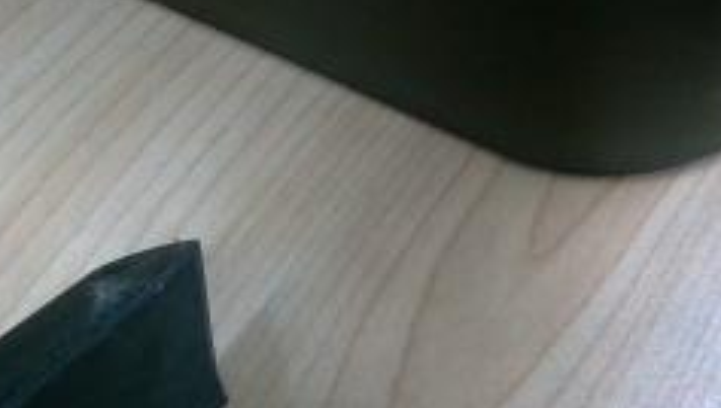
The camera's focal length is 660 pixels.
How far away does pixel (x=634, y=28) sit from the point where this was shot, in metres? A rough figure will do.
0.08 m
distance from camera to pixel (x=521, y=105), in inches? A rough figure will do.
4 in
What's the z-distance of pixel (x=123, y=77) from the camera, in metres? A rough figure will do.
0.13 m
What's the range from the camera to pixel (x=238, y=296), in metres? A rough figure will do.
0.11 m
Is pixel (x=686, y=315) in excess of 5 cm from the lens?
yes
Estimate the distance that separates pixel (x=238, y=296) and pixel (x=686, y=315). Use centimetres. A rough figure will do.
7 cm
